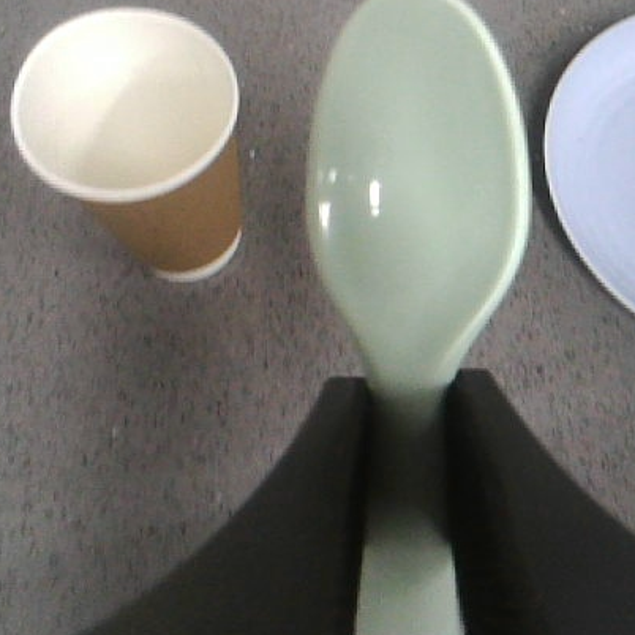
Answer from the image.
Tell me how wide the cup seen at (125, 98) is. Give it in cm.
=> 8.2 centimetres.
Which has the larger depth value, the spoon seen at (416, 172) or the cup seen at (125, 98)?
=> The cup.
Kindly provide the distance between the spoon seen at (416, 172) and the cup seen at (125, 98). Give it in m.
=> 0.287 metres.
